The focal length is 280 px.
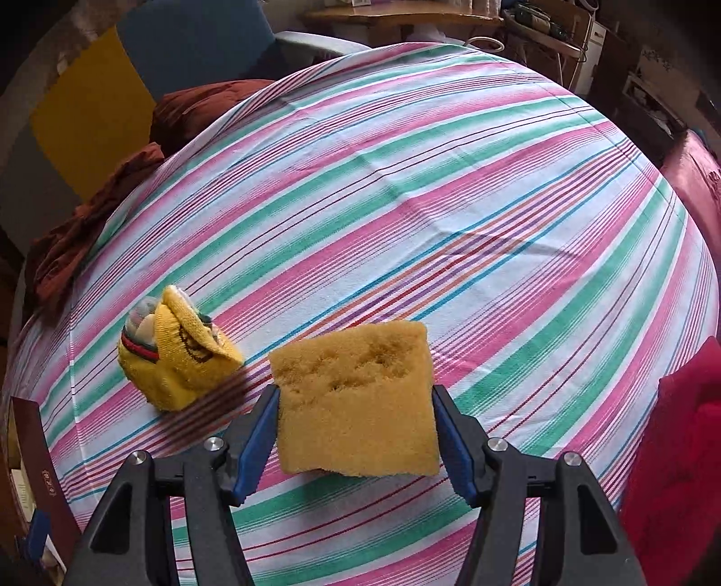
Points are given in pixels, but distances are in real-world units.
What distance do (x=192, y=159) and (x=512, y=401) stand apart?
36.2 centimetres

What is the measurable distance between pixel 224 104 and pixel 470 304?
483 millimetres

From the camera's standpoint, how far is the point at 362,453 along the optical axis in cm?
9.1

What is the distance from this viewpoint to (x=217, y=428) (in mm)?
141

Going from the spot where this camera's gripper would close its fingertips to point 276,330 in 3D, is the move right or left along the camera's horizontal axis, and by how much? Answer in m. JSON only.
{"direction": "left", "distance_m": 0.046}

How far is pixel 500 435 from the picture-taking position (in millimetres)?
117

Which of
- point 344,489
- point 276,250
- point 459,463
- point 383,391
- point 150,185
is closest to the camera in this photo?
point 459,463

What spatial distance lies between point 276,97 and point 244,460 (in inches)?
13.86

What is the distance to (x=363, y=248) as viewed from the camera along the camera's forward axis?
0.546ft

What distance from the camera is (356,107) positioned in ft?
0.730

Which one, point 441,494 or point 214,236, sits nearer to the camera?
point 441,494

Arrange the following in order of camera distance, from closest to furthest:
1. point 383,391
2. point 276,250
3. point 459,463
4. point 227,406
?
point 459,463 < point 383,391 < point 227,406 < point 276,250

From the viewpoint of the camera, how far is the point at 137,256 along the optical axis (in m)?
0.202

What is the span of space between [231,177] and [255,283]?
121mm

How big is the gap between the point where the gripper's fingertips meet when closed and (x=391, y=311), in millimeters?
48

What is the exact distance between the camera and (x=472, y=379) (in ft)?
0.428

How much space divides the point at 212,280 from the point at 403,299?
0.429 ft

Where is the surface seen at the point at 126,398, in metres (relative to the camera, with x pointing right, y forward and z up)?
(-0.178, 0.156, -0.065)

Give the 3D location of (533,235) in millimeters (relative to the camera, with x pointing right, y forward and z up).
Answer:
(121, 152, 53)

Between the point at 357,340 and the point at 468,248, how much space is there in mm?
96

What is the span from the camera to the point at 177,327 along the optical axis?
12.5 centimetres

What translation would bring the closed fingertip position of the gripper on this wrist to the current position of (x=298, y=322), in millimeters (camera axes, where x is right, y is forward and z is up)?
(-33, 28, 32)

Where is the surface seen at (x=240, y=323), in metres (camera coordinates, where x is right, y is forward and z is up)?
(-0.071, 0.163, -0.005)

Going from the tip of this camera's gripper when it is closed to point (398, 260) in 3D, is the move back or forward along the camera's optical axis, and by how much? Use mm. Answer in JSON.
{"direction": "forward", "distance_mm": 31}

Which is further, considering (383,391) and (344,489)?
(344,489)

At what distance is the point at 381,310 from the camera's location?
0.497 ft

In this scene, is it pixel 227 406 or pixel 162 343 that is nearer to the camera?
pixel 162 343
